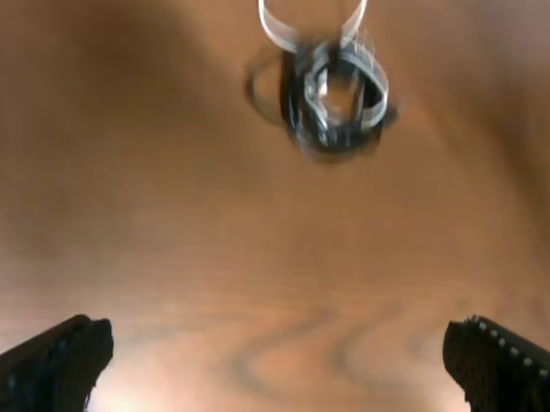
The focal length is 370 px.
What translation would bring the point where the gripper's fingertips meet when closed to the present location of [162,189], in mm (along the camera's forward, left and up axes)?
(167, 80, 45)

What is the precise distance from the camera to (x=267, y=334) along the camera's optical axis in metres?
0.294

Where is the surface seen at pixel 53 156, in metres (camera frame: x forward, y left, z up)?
(0.231, 0.137, 0.031)

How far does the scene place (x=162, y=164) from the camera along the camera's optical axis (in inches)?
10.37

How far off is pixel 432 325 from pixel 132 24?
15.24 inches

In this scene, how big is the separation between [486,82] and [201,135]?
38.6cm

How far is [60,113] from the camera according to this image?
0.235m

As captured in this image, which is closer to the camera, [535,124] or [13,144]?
[13,144]

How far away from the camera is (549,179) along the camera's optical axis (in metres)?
0.525

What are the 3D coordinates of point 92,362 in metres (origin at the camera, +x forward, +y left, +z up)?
(0.097, 0.048, -0.041)

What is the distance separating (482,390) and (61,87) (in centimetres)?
26.6

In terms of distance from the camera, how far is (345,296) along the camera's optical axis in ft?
1.094

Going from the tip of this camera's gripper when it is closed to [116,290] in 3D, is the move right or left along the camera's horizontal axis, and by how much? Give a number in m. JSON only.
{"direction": "left", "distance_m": 0.104}

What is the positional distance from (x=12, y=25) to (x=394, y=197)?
331mm

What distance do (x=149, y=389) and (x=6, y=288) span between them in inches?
4.30

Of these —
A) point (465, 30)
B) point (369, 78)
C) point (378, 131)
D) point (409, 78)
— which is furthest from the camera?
point (465, 30)

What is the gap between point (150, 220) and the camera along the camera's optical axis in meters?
0.257

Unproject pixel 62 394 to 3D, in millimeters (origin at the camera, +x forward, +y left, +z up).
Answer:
(82, 47, -42)

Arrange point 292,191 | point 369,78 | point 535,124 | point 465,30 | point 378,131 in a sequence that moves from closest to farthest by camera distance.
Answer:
point 292,191 < point 369,78 < point 378,131 < point 465,30 < point 535,124

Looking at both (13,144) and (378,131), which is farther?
(378,131)

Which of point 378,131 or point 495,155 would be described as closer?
point 378,131

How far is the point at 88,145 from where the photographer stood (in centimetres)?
24.1

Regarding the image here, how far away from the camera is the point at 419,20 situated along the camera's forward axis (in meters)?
0.409

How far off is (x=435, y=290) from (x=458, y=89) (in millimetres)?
236

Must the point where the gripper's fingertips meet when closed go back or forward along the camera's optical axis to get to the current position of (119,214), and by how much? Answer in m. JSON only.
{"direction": "forward", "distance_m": 0.153}

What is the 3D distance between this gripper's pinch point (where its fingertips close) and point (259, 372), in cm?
21.6

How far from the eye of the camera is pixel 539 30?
54.1 cm
